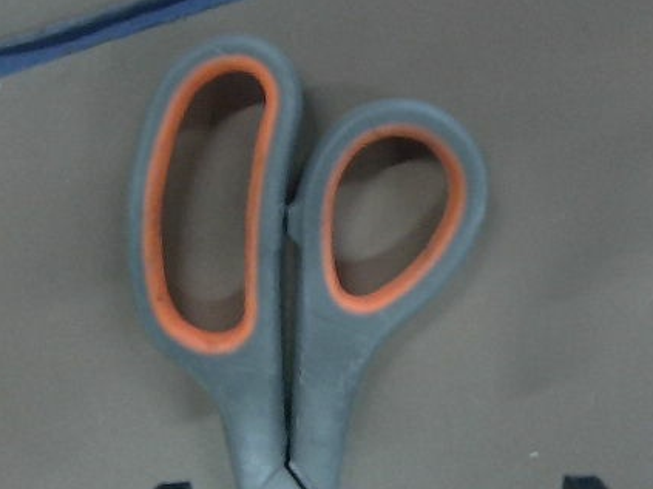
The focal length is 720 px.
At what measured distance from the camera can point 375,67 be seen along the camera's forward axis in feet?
0.533

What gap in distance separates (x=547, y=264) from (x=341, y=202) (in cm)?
5.1

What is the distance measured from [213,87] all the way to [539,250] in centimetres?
8.4

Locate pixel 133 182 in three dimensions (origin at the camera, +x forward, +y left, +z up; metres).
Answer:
(0.158, 0.043, 0.014)

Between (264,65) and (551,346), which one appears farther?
(551,346)

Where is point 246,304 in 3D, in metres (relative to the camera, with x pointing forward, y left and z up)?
(0.161, 0.018, -0.013)

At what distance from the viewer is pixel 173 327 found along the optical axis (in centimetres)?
16.0

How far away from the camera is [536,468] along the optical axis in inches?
6.92

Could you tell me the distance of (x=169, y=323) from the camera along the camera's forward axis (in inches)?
6.28

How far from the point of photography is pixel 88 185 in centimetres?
16.1

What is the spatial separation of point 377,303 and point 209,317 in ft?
0.129

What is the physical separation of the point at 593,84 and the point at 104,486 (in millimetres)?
148

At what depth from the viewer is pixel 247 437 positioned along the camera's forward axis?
0.528 feet

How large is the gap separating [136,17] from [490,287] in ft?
0.332

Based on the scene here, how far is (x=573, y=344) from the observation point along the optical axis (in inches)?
6.81

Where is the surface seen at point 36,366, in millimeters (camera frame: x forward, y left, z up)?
(165, 67, -28)

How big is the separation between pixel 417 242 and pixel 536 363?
0.041m

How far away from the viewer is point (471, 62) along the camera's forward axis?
0.537 feet

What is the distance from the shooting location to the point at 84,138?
16.0cm
